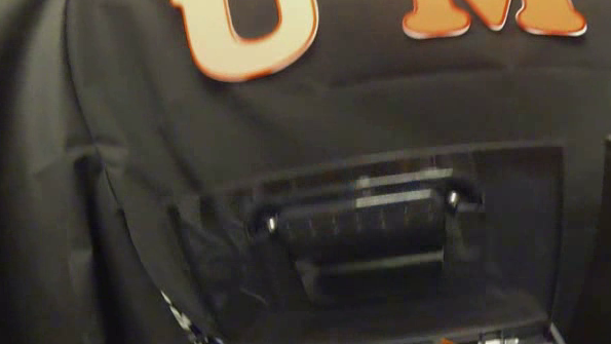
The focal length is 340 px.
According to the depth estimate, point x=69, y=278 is 55 cm from the camera.
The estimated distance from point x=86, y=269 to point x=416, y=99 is 78 cm.
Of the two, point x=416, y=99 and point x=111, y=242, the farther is point x=111, y=242.
